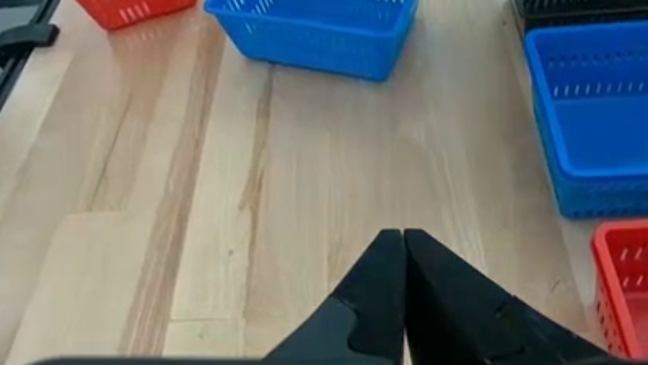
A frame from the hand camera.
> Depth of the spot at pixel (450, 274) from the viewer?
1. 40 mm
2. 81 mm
2. 81 mm
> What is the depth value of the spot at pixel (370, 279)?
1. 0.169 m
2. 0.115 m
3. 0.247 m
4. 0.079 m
4. 0.079 m
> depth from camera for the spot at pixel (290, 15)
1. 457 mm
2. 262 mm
1. 457 mm
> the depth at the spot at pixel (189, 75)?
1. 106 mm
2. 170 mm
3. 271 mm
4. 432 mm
4. 432 mm
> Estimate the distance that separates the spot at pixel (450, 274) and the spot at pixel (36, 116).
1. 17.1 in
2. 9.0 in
1. 17.1 in
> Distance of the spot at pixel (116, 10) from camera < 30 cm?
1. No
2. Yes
1. No
